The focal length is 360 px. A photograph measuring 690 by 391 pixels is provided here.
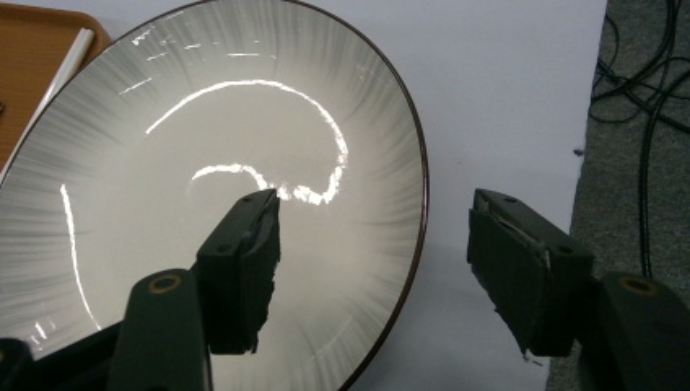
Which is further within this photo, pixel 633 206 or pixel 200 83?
pixel 633 206

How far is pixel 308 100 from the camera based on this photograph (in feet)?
0.520

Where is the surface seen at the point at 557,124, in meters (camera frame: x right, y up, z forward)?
(0.086, 0.028, 0.142)

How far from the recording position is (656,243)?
0.693 meters

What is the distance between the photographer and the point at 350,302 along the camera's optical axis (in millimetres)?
124

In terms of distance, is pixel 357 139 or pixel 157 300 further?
pixel 357 139

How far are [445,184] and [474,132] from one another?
0.026 m

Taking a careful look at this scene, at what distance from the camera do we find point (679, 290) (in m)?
0.665

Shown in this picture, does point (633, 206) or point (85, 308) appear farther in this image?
point (633, 206)

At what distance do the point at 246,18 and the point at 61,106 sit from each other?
96mm

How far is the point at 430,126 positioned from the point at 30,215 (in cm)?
18.1

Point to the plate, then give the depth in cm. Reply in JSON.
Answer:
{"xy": [165, 163], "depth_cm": 17.4}

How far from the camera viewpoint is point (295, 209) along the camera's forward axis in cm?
14.9

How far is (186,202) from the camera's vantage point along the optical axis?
166 mm

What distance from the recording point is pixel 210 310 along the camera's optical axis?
71 millimetres

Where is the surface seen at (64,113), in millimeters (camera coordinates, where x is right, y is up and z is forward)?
(-131, 38, 165)

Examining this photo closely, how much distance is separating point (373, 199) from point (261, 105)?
0.243ft

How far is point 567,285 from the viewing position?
6.7 cm
